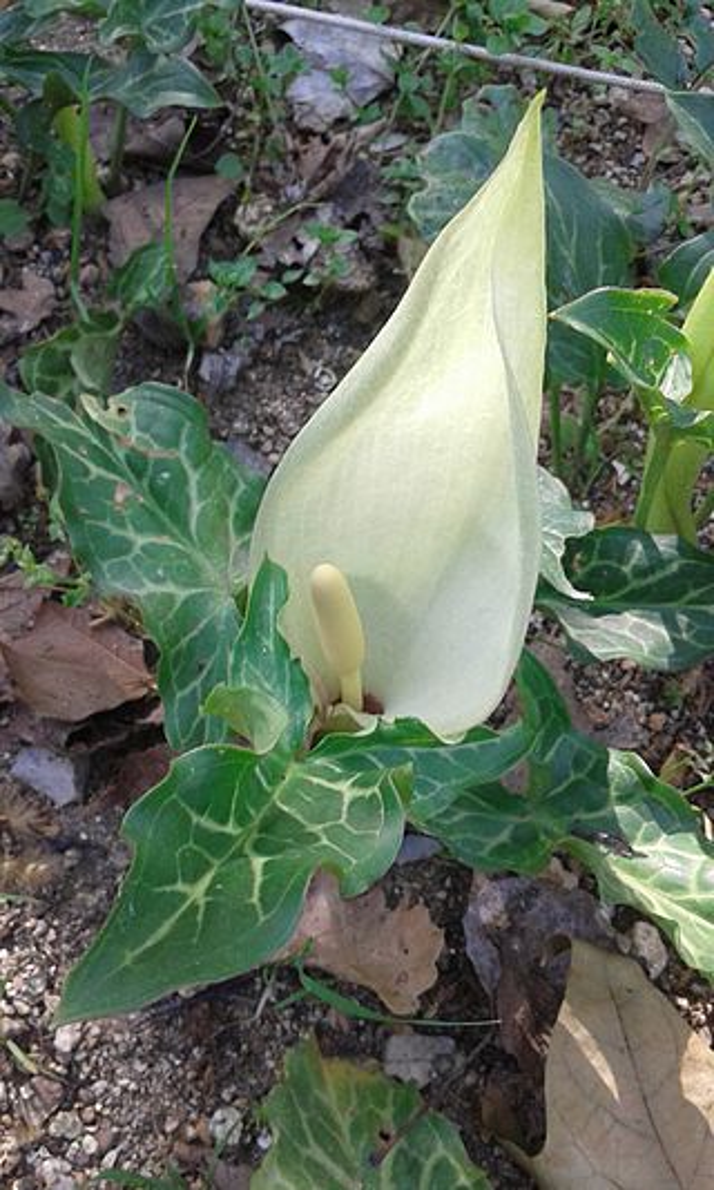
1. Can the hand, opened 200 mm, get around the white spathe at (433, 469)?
Yes.
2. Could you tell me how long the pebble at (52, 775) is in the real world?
Around 27 mm.
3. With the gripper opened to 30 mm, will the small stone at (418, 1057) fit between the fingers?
Yes.
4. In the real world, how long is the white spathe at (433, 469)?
Around 198 mm.
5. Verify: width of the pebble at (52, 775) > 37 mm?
No.
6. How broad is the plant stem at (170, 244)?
Around 4 mm.
